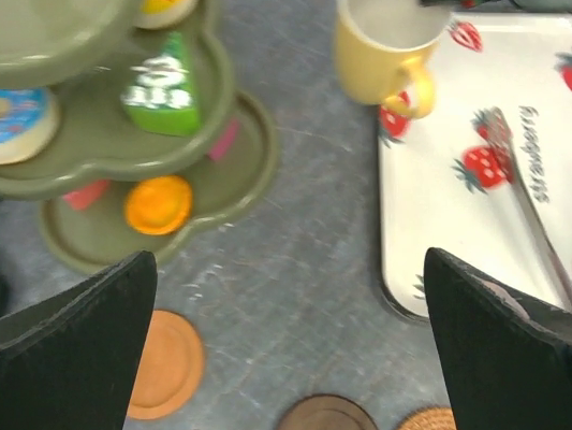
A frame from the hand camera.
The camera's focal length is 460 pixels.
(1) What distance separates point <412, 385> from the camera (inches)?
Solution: Along the camera's viewing axis, point <412, 385> is 15.4 inches out.
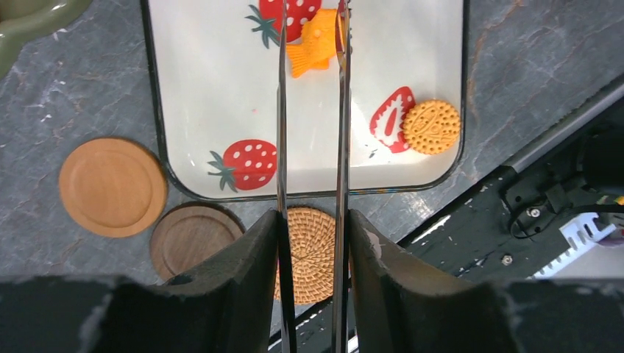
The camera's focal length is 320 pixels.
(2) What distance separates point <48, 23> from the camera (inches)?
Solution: Along the camera's viewing axis, point <48, 23> is 9.8 inches out.
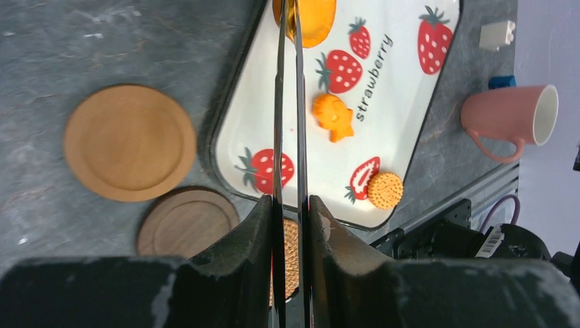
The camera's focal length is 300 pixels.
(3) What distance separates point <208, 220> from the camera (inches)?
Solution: Along the camera's viewing axis, point <208, 220> is 10.5 inches out.
